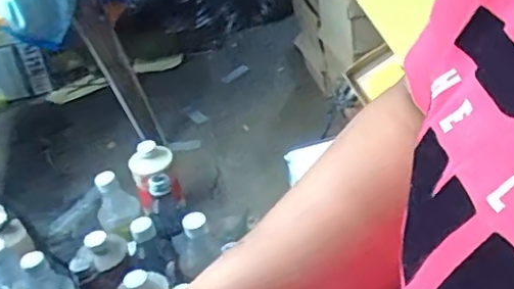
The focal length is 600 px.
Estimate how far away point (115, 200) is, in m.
0.910
